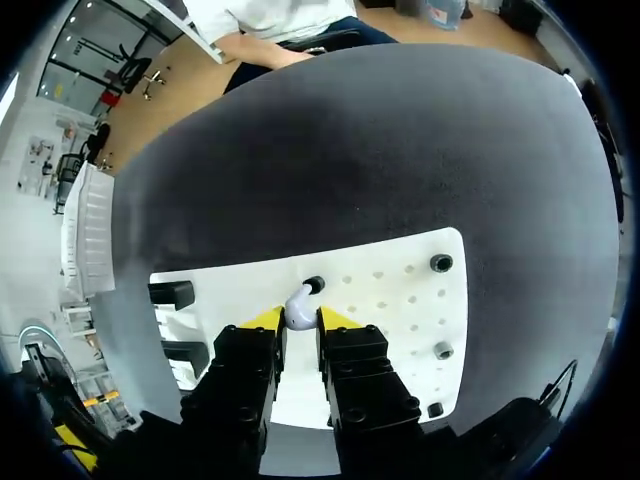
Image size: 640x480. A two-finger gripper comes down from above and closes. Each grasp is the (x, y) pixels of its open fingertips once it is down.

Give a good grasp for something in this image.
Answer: [[188, 258], [199, 326]]

